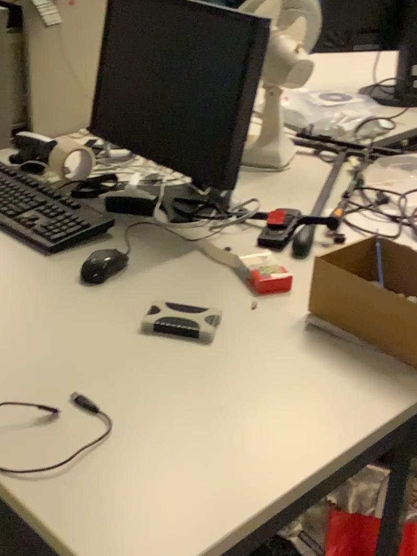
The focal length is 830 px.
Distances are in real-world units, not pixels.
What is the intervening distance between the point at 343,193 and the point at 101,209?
1.91ft

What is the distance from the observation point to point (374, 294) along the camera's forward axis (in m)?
1.31

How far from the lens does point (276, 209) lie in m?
1.77

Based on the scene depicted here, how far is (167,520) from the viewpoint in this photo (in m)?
0.98

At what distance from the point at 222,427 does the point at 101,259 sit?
1.71 feet

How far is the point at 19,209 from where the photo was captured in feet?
5.59

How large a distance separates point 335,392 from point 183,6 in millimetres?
874

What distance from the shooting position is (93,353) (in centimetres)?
128

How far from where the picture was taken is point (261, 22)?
1861mm

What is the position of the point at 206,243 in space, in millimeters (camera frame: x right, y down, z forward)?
(-4, -68, 1650)

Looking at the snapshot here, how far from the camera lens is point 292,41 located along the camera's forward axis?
6.61ft

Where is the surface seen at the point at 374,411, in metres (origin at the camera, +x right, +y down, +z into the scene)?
(0.24, 0.19, 1.20)

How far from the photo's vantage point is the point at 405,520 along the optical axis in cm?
185

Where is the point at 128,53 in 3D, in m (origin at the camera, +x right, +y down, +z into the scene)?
(-0.17, -0.49, 1.78)

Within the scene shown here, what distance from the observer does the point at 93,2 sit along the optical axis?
6.78 ft

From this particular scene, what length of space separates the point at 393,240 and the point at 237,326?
0.49 meters
